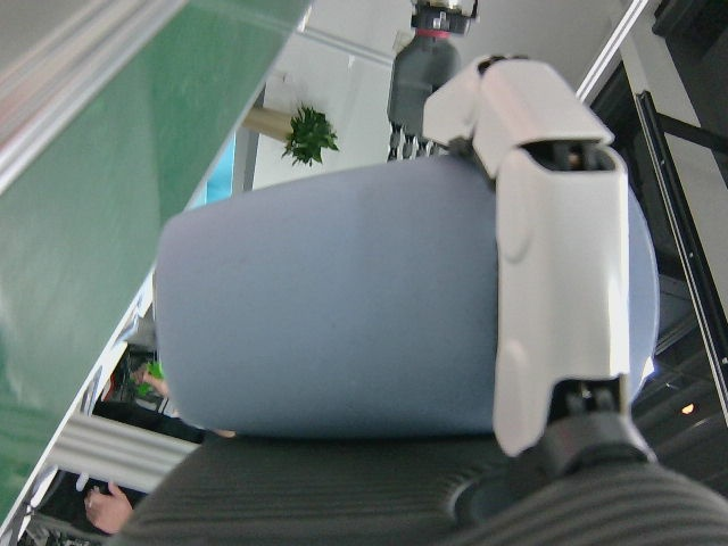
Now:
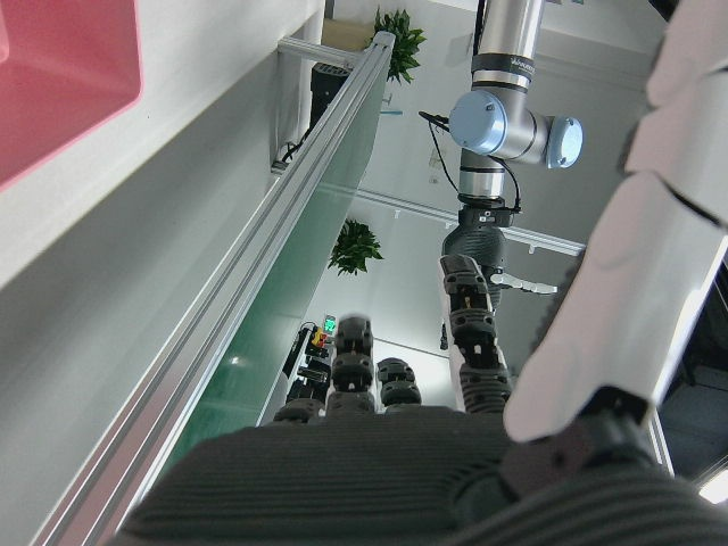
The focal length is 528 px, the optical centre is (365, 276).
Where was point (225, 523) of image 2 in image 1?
on the gripper
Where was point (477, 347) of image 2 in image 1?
moved
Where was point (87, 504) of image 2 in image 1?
out of view
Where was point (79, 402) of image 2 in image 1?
out of view
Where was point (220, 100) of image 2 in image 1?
out of view
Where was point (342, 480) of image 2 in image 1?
on the gripper
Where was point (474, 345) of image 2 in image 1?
moved
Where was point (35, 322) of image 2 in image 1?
out of view
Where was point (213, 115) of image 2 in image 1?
out of view
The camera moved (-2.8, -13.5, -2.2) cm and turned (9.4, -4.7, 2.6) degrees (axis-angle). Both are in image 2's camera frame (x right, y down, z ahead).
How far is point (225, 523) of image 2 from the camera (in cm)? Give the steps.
In image 1: it moves with the camera, so can't triangulate
Estimated depth ≈ 7.0 cm
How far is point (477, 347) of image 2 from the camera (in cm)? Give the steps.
In image 1: it moved, so can't triangulate
Estimated depth ≈ 20.2 cm
